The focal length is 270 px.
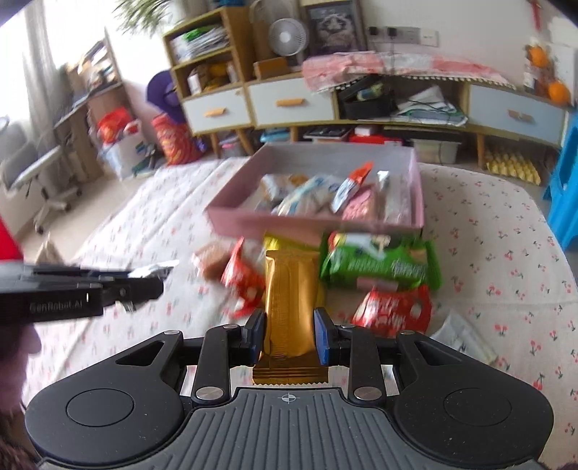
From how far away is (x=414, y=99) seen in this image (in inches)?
34.04

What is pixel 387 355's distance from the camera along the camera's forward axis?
82 mm

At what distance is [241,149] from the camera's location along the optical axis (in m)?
1.334

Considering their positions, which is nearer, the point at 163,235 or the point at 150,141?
the point at 163,235

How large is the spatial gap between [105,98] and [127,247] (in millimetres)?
1880

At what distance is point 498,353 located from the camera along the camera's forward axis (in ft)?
0.555

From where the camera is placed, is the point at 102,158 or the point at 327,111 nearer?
the point at 327,111

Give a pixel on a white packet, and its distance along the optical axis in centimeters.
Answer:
(458,336), 18.2 centimeters

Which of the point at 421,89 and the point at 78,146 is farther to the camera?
the point at 78,146

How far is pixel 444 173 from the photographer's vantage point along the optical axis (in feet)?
1.242

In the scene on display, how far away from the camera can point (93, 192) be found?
5.690 feet

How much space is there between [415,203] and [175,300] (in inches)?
12.06

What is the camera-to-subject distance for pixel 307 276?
156 mm

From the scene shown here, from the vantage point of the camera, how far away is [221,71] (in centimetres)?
114.0

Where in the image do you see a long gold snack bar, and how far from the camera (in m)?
(289, 296), 0.146 m

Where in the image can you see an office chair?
(32, 169)

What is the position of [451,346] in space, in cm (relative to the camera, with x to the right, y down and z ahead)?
(12.8, 7.7, 17.6)

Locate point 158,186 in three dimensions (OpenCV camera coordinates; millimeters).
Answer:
(-289, -139, 533)

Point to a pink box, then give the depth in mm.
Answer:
[231, 215], 313 mm

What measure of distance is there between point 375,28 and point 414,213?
44.08 inches

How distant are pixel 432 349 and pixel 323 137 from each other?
1157mm
